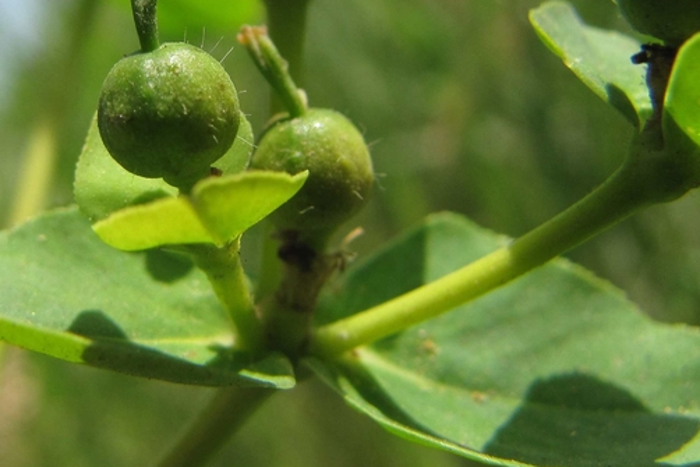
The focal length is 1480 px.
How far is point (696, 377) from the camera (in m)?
0.047
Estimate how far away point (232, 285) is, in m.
0.041
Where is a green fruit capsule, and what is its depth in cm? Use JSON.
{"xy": [169, 113], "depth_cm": 3.6}
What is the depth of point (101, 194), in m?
0.040
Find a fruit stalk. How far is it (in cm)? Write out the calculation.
Position in the image: (525, 250)
Opposite edges: (315, 353), (697, 161)
Span in the image = √((697 − 315)² + (353 − 161)²) = 428 px
True span ≈ 1.2 cm
Distance from the camera = focal length × true span ÷ span in the image = 1480 × 1.2 ÷ 428 = 4.1 cm
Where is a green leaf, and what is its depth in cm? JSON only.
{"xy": [547, 370], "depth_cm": 4.9}
